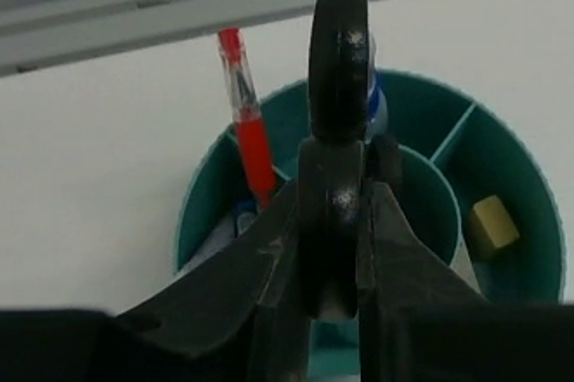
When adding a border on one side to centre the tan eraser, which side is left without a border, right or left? left
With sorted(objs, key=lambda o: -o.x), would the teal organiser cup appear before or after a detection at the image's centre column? before
